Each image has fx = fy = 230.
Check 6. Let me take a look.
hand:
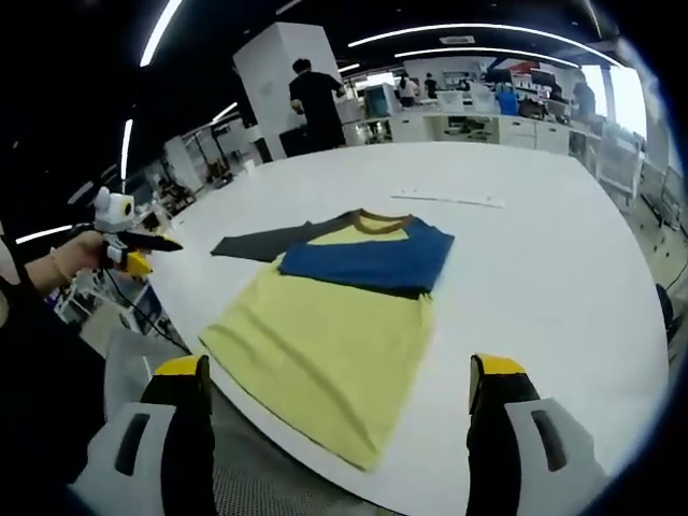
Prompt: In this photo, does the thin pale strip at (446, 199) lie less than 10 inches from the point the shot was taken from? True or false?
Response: False.

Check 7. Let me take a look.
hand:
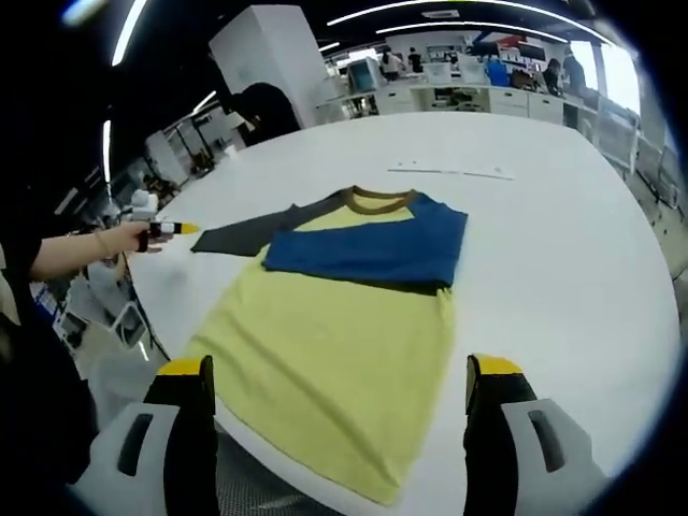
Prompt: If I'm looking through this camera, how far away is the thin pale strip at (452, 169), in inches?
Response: Approx. 16.5 inches.

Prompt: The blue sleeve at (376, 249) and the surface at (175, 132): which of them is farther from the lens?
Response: The surface at (175, 132).

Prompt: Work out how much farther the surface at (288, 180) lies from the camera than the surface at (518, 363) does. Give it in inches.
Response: Approx. 19.1 inches.

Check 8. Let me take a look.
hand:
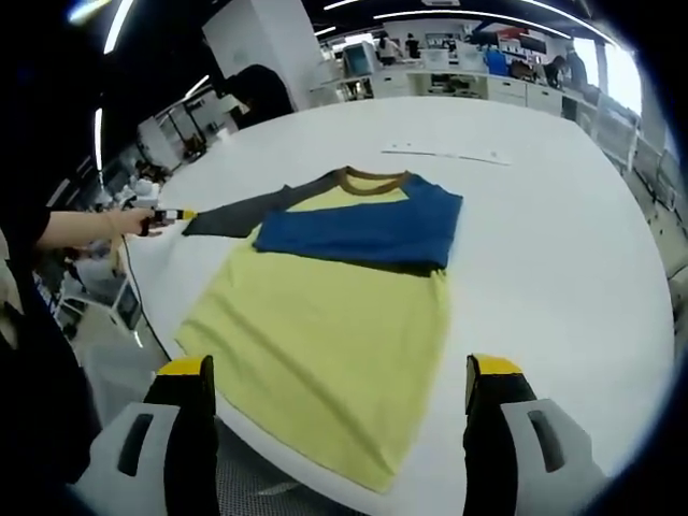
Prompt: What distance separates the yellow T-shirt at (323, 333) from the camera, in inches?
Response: Approx. 9.4 inches.

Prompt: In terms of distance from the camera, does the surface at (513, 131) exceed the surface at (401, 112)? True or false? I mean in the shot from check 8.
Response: False.

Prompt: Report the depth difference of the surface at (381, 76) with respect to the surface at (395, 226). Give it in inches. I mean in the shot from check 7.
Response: Approx. 56.5 inches.

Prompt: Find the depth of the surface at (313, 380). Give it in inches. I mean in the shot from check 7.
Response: Approx. 8.5 inches.

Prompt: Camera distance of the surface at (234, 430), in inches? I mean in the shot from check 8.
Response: Approx. 7.2 inches.

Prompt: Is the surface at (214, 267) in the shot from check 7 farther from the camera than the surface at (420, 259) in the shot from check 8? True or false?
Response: True.

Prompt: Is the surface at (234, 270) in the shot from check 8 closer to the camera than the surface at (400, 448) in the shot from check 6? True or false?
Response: False.

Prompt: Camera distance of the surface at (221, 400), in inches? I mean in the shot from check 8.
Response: Approx. 8.4 inches.

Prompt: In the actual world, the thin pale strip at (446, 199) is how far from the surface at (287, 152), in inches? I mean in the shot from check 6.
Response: Approx. 106.6 inches.

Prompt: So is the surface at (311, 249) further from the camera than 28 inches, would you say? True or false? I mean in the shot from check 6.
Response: False.

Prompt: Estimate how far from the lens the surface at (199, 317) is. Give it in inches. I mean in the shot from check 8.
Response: Approx. 12.0 inches.

